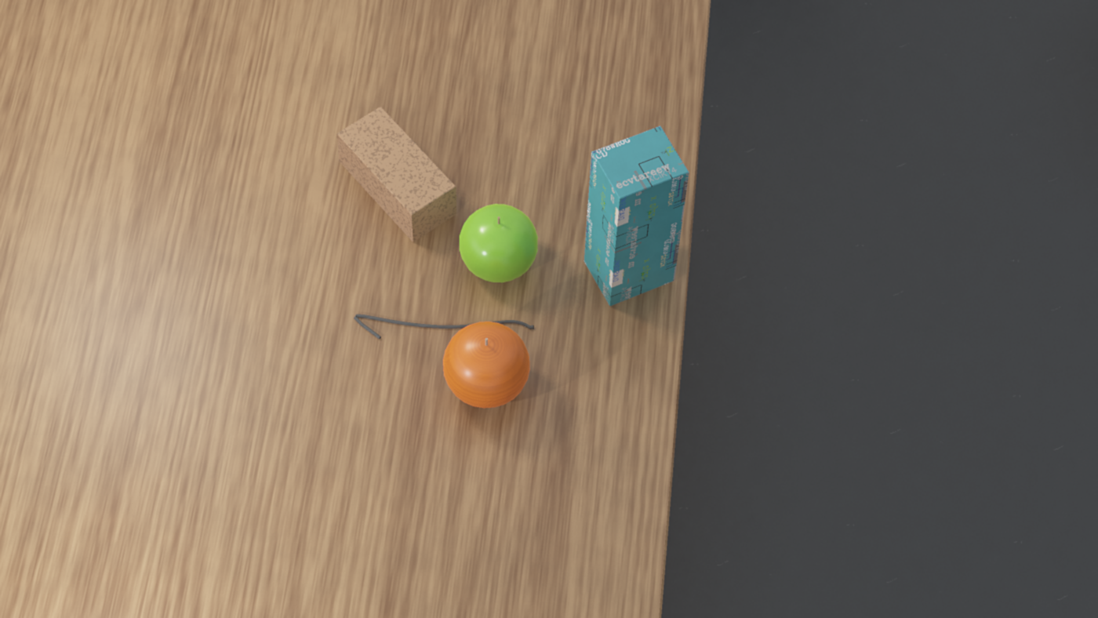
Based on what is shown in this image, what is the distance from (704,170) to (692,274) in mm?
176

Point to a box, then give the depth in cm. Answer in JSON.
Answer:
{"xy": [634, 215], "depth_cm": 210.9}

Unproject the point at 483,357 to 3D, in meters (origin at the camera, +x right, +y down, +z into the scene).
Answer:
(-0.062, 0.046, 2.115)

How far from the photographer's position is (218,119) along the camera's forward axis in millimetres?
2345

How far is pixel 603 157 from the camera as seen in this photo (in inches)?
82.48

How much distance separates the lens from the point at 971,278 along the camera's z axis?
306.7 centimetres

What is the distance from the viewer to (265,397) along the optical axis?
7.130ft

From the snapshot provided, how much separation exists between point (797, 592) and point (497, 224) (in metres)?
0.844

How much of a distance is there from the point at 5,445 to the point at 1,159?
0.338 meters

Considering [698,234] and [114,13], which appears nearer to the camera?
[114,13]

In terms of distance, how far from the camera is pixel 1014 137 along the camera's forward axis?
3.194m

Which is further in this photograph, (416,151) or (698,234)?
(698,234)

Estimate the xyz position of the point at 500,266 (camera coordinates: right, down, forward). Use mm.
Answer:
(-48, -42, 2198)

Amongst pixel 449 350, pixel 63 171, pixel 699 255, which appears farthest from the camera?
pixel 699 255

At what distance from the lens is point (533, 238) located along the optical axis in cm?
221.2

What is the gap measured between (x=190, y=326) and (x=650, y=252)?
18.24 inches

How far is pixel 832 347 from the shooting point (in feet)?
9.858

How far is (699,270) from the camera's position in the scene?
3064 mm
